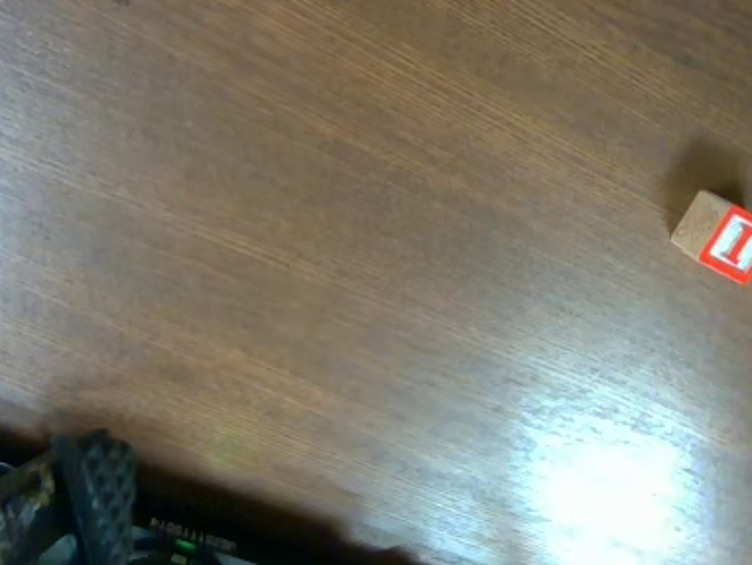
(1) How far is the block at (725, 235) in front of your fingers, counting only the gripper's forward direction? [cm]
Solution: 19.3 centimetres
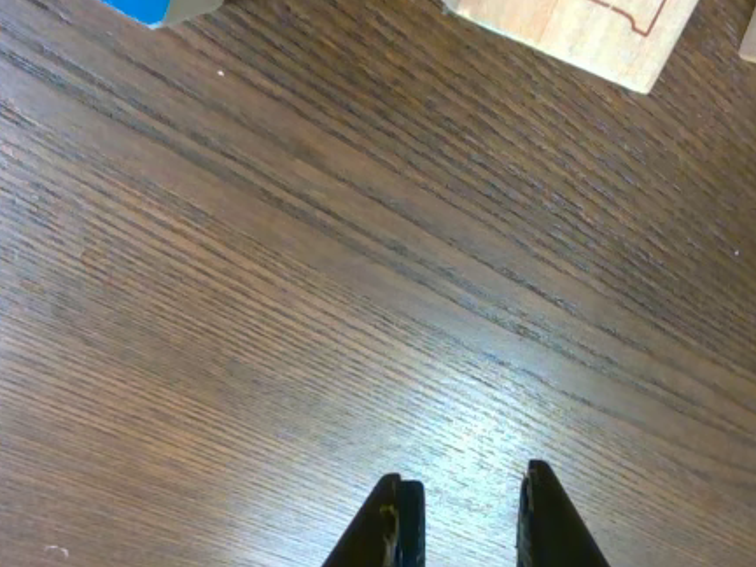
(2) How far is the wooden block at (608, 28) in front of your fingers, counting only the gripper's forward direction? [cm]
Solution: 1.5 centimetres
